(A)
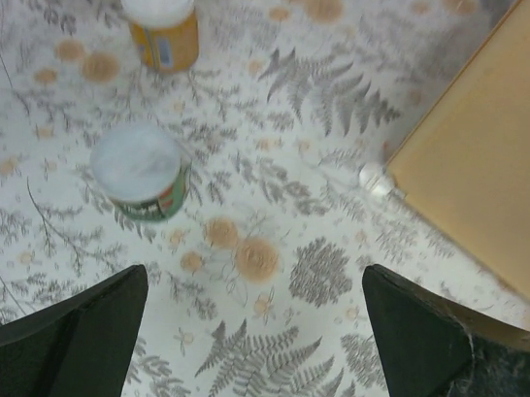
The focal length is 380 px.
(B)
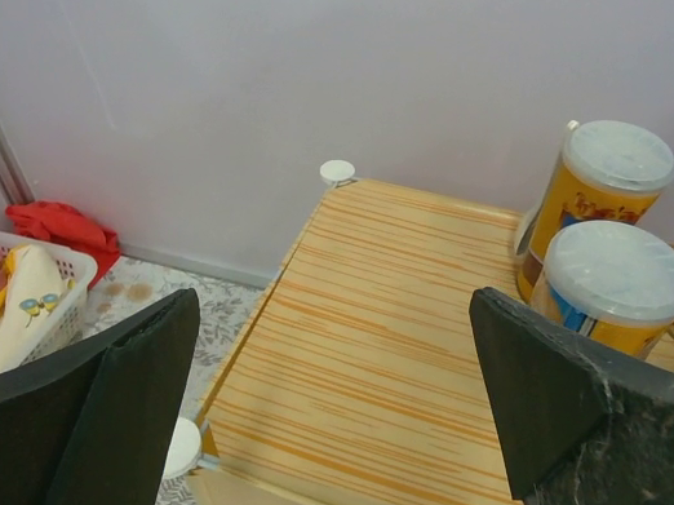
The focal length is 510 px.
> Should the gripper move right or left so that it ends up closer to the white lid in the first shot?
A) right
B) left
B
